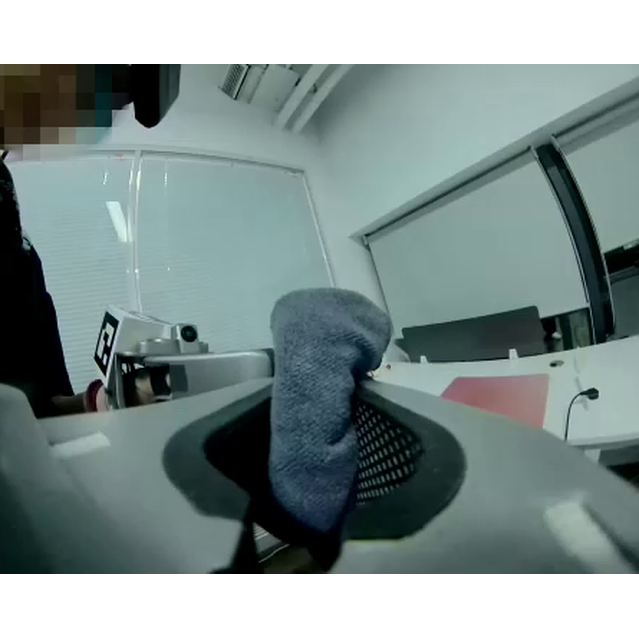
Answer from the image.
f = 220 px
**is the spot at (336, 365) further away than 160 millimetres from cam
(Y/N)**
N

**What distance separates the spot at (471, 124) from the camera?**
Somewhere near 640 millimetres.

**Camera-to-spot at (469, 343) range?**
1008 millimetres from the camera.

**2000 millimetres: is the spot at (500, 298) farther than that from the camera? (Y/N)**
N

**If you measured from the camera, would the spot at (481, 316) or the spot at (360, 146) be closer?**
The spot at (481, 316) is closer.

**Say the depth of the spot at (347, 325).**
I'd estimate 91 millimetres.

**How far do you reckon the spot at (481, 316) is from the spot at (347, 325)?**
About 1131 millimetres.

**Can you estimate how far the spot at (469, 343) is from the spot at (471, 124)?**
My estimate is 1114 millimetres.

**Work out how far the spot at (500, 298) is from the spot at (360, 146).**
Close to 1307 millimetres.

